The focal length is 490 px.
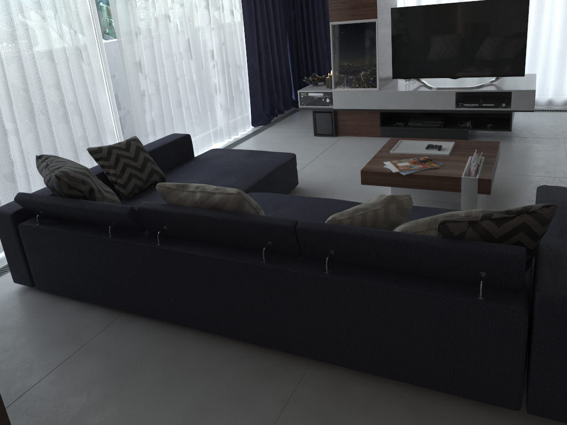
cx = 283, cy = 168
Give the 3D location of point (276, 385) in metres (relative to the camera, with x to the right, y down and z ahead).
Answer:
(-0.03, 0.86, 1.95)

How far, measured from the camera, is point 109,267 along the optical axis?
7.92 ft

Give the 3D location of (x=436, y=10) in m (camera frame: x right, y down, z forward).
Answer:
(1.46, -1.51, 4.66)

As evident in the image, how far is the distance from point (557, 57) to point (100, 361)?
5.55 m

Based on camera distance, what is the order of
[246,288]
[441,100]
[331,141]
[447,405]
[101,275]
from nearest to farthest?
[447,405] → [246,288] → [101,275] → [441,100] → [331,141]

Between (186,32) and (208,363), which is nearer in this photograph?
(208,363)

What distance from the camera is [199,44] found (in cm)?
537

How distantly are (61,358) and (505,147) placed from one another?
12.9ft

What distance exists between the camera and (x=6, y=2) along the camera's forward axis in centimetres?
318

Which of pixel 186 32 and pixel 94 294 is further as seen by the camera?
pixel 186 32

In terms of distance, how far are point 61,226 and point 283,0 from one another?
16.2 feet

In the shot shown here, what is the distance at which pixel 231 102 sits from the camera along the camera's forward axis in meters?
5.62

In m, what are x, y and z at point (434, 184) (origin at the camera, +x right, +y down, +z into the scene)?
(0.94, 0.09, 3.04)

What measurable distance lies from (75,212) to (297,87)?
487 centimetres

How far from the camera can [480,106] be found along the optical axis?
4.58 metres

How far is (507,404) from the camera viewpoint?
1.69 m

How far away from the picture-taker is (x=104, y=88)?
4.00 m

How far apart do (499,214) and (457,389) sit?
0.65m

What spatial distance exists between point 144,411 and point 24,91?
95.0 inches

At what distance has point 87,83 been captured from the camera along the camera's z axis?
3.79 meters

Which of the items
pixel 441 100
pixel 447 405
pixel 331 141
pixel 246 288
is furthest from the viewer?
pixel 331 141

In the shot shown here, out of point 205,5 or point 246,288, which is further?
point 205,5

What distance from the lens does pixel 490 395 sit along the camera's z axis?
5.61 feet
